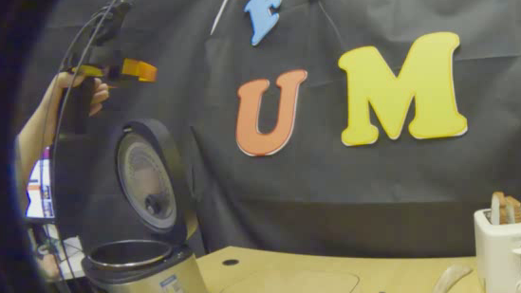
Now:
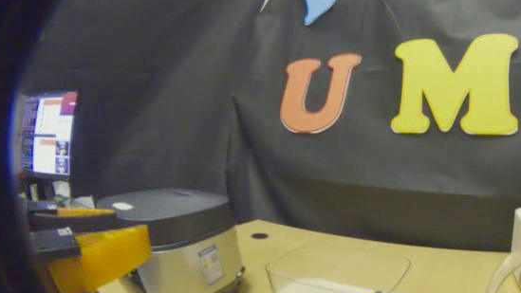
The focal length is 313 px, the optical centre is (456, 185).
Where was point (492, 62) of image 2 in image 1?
[434, 62]
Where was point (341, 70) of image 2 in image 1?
[289, 88]
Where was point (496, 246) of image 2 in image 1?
[462, 251]
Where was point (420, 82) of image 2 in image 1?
[365, 91]
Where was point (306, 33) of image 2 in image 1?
[253, 53]
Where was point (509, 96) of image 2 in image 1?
[455, 95]
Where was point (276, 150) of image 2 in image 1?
[236, 175]
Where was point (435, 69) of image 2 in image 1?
[378, 76]
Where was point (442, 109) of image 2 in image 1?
[389, 116]
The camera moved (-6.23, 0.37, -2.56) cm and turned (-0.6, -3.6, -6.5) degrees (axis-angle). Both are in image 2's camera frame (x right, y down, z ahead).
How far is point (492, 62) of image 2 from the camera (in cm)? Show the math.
In image 1: (434, 62)
Lens distortion: too large to triangulate
Depth ~ 76.6 cm
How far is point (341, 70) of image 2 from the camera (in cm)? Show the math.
In image 1: (289, 88)
Lens distortion: too large to triangulate
Depth ~ 92.9 cm
